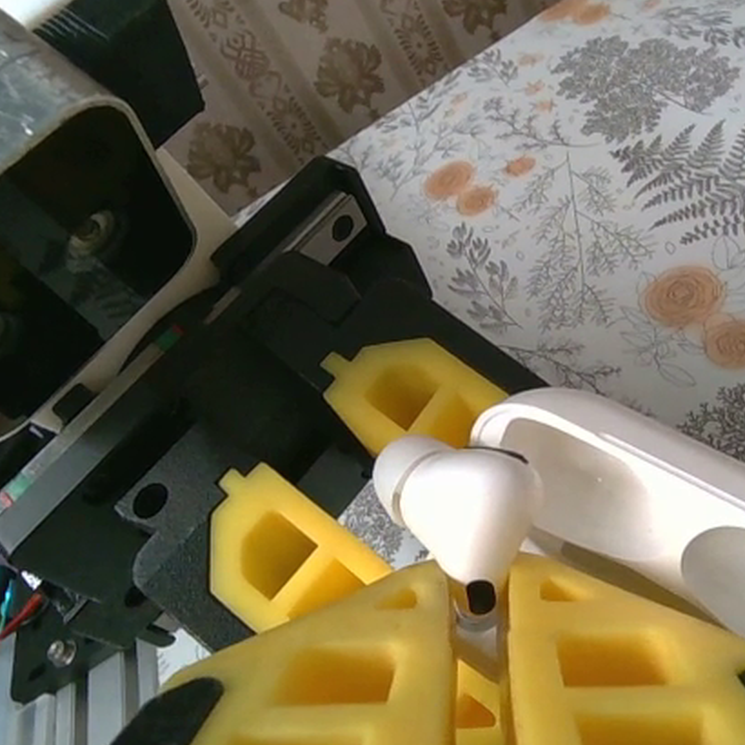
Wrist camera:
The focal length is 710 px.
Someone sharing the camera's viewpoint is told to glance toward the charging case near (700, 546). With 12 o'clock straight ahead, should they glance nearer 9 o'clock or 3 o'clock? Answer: 3 o'clock
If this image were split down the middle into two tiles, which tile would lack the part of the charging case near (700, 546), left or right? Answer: left
